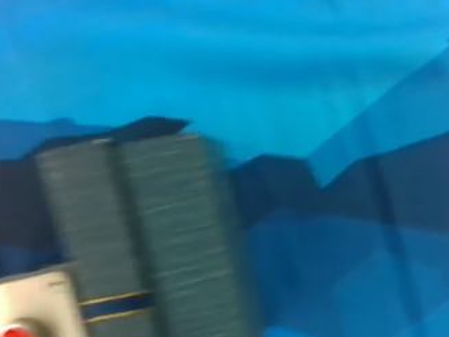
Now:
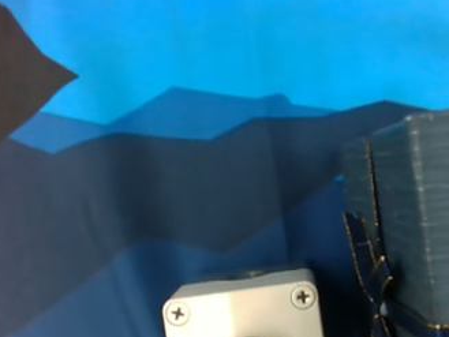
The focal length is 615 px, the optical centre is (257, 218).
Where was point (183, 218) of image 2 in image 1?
[3, 225]
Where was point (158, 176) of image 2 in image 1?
out of view
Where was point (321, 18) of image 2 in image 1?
[89, 51]
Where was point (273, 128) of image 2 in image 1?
[64, 146]
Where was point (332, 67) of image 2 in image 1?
[103, 91]
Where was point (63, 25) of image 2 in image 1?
out of view
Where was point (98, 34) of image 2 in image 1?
out of view
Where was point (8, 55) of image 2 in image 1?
out of view
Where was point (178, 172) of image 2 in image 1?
out of view
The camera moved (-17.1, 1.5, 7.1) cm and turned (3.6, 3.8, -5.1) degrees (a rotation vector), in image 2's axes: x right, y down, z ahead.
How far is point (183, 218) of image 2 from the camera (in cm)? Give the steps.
Same point in image 1: (3, 225)
Lens distortion: small
With the camera's turn undone = (3, 225) rotated by (-3.6, -3.8, 5.1) degrees = (-48, 239)
Parallax in x = -48 - 183 = -231 px
Pixels from centre = -48 - 257 = -305 px
Depth = (focal length * move right - pixels from centre * move ahead) / parallax = (615 * (-17.1) - (-305) * 7.1) / (-231) = (-10516.5 - (-2165.5)) / (-231) = -8351 / (-231) = 36.2 cm
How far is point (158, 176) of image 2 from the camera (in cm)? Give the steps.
Same point in image 1: out of view, so can't triangulate
Depth by eye: about 36.3 cm
